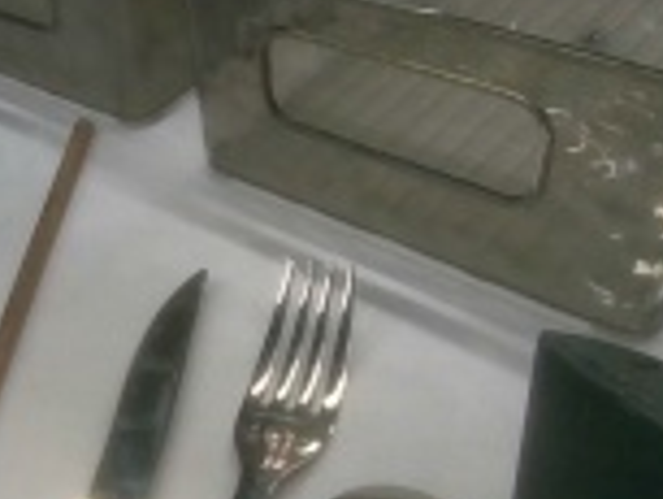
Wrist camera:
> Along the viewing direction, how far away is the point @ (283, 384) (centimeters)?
25.1 centimeters
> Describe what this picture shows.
A knife, a fork and a thin brown stick lie on a white surface in front of grayish see-through bins, with a dark object at the lower right.
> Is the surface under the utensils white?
Yes, it's white.
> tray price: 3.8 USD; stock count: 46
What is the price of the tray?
The tray costs 3.8 USD.
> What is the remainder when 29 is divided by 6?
5
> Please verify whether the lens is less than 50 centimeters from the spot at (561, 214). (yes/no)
yes
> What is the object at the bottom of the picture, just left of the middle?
A metal fork
